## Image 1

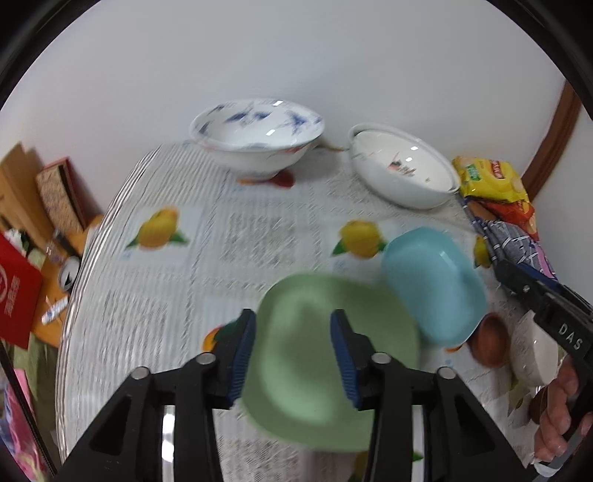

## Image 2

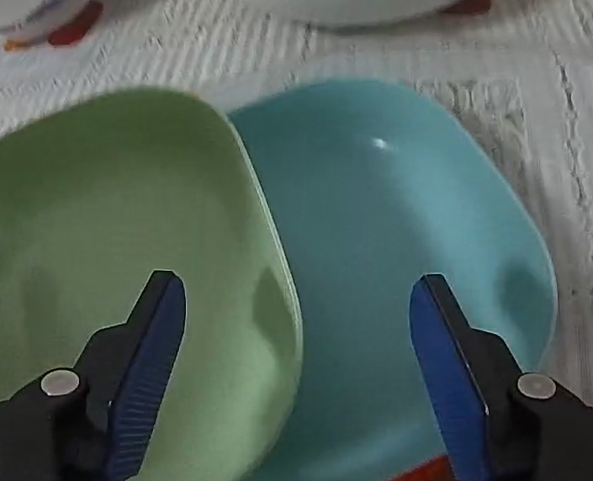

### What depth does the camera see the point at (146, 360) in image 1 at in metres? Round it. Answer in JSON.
{"answer_m": 0.16}

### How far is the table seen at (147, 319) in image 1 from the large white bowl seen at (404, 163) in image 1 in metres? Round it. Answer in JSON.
{"answer_m": 0.46}

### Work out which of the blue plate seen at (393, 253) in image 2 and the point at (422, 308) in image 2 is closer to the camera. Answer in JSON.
{"answer": "point at (422, 308) in image 2"}

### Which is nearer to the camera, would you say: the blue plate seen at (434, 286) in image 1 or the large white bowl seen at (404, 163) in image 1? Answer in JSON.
{"answer": "blue plate"}

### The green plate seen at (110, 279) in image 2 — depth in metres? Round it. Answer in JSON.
{"answer_m": 0.16}

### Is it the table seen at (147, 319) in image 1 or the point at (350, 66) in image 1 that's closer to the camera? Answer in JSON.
{"answer": "table seen at (147, 319) in image 1"}

